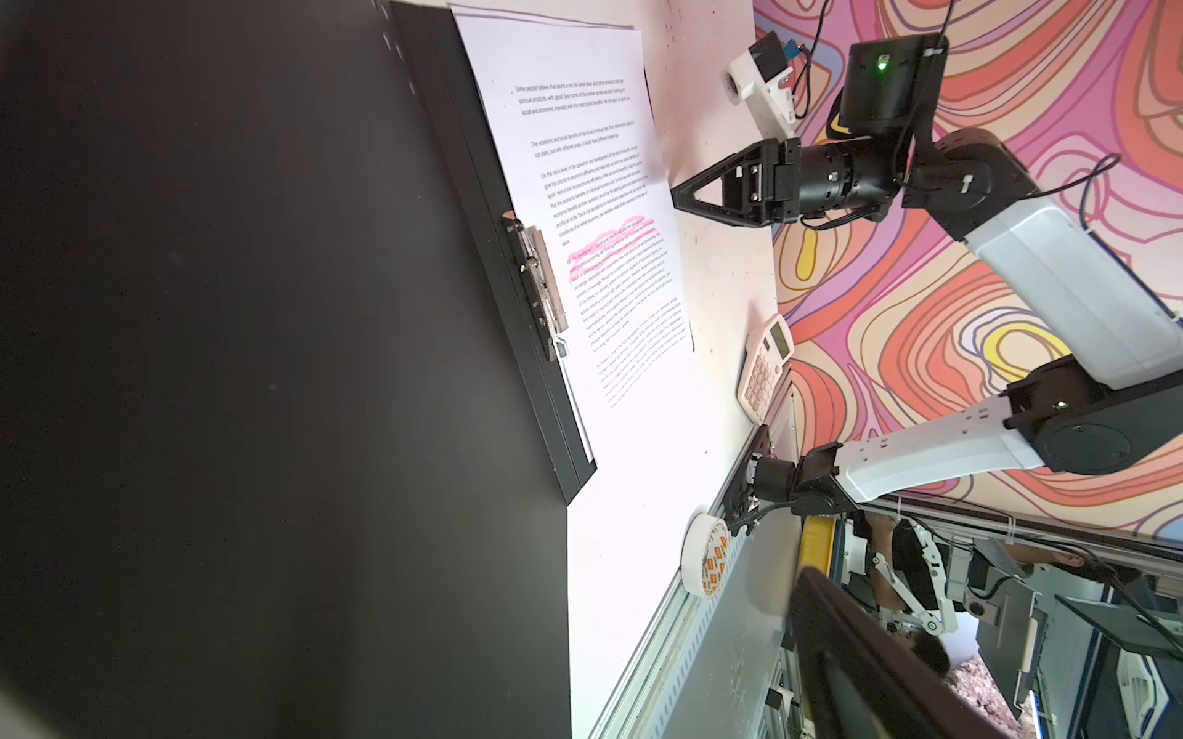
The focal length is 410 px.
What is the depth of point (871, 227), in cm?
69.9
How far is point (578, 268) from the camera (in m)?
0.324
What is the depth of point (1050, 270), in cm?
34.6
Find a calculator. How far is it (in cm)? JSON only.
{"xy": [770, 342], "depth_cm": 64.9}
